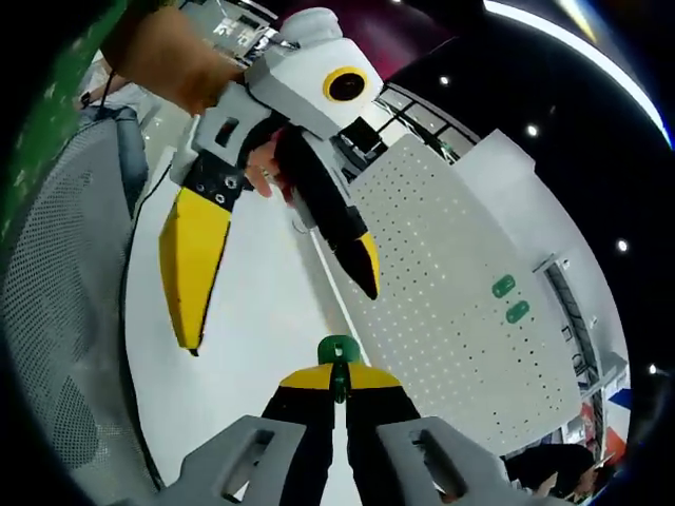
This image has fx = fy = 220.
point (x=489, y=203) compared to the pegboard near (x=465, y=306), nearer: the pegboard near (x=465, y=306)
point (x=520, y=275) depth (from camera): 0.28 meters
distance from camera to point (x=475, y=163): 2.22 meters
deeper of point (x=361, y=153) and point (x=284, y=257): point (x=361, y=153)
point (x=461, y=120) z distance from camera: 2.86 meters
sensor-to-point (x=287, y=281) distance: 0.43 meters
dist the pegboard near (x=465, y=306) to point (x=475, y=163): 2.70 meters
